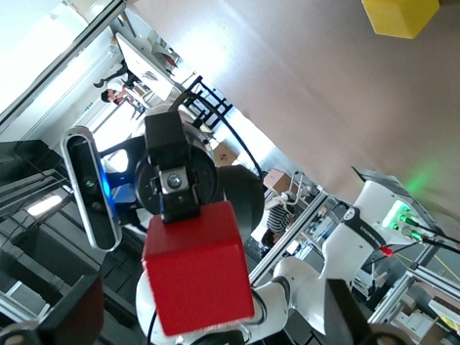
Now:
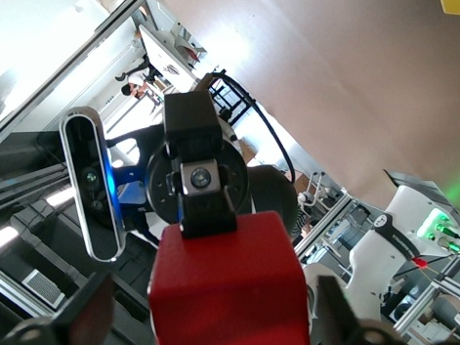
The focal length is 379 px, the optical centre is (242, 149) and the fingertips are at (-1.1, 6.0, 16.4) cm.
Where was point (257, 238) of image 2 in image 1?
[214, 220]
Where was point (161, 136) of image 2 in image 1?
[144, 149]
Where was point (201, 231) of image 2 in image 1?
[176, 218]
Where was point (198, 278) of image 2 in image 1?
[175, 246]
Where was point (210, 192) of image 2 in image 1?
[182, 190]
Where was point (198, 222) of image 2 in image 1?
[174, 212]
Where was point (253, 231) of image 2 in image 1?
[212, 215]
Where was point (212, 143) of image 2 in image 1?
[182, 154]
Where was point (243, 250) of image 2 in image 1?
[205, 228]
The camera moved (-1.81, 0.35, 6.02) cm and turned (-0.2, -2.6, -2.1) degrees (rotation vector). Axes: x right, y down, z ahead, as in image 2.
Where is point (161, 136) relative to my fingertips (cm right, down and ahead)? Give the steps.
Match in image 1: (144, 149)
Lens distortion: small
With the camera's turn undone = (144, 149) rotated by (0.2, 2.6, 2.1) degrees = (162, 144)
Shift in y = 144 - 136 = 8 px, too small to triangulate
Depth by eye ~ 29.4 cm
Right of the camera = (x - centre x) * depth / focal length = (161 - 242) * 29.4 / 379 = -6.3 cm
Down from the camera = (y - centre y) * depth / focal length = (136 - 149) * 29.4 / 379 = -1.0 cm
Offset = (right, down, depth) - fingertips = (-6.3, -1.0, 29.4) - (-1.1, 6.0, 16.4) = (-5.2, -7.0, 13.0) cm
Between the fingers? no
